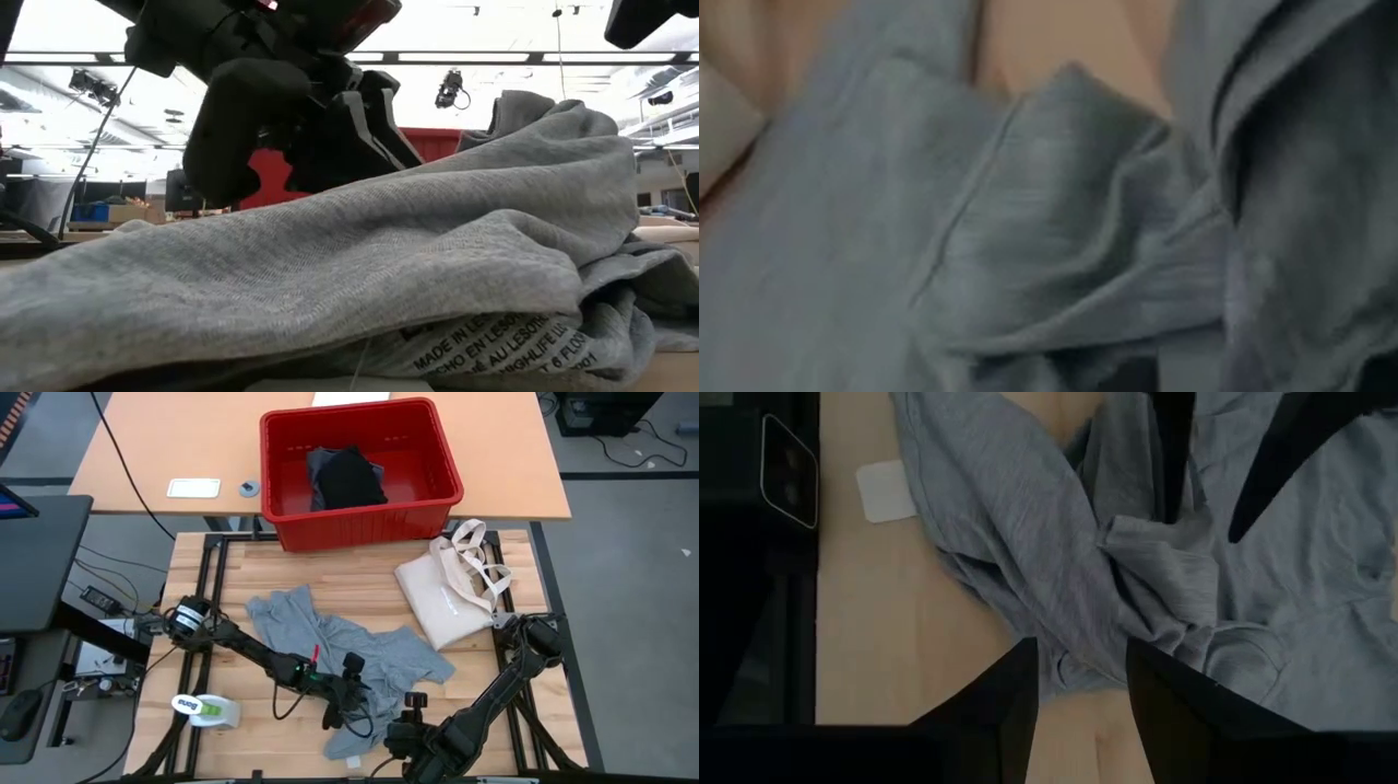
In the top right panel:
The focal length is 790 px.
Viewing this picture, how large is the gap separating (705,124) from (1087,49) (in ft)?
0.460

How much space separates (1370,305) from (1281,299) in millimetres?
12

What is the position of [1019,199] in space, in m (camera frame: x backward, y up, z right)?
(-0.199, -0.001, -0.006)

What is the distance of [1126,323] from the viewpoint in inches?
6.81

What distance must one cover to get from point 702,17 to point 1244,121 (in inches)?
13.79

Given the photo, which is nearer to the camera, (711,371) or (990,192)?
(990,192)

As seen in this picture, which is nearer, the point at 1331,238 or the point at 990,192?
the point at 1331,238

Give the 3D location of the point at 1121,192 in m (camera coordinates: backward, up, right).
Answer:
(-0.190, 0.001, 0.018)

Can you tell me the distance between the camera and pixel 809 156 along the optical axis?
0.294 metres

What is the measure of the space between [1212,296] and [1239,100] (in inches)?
2.82

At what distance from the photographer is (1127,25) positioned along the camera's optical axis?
24.0 cm

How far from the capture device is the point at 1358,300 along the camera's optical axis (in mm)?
101

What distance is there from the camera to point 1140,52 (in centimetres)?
23.1

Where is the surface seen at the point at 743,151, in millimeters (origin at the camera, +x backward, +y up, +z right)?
(-311, 15, -108)

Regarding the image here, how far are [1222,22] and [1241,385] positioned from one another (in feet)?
0.167

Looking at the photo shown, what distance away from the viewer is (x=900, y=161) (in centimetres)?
26.2

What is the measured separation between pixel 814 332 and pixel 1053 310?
9.4 cm

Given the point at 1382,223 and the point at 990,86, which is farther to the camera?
the point at 990,86

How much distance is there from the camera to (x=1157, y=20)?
0.769 ft

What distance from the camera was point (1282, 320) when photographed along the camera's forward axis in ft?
0.336

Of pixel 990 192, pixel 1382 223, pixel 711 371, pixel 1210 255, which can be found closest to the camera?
pixel 1382 223

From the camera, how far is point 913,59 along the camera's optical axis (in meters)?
0.287

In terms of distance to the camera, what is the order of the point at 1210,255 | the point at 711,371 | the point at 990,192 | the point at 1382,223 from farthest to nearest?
the point at 711,371 → the point at 990,192 → the point at 1210,255 → the point at 1382,223
